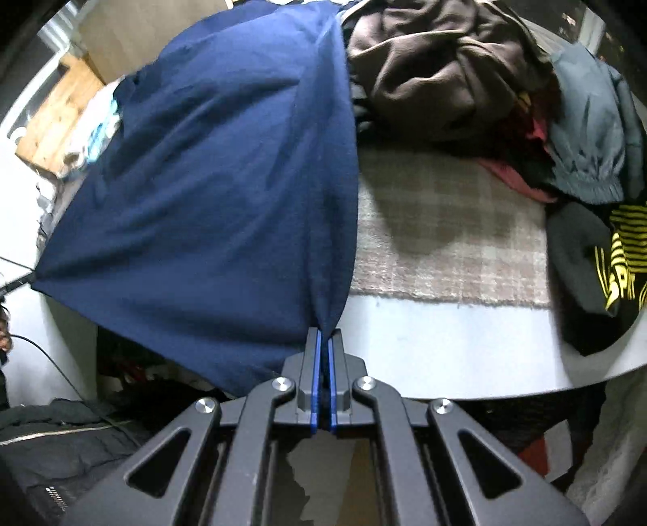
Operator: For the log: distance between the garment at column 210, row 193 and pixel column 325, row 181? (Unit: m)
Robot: 0.081 m
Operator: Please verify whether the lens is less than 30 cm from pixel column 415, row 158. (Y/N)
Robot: Y
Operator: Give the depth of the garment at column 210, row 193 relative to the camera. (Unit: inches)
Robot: 6.1 in
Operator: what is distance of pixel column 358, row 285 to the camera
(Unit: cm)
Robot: 19.5 cm
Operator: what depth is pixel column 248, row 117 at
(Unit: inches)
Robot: 6.8 in
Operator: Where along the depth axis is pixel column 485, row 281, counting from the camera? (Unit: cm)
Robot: 17.5 cm
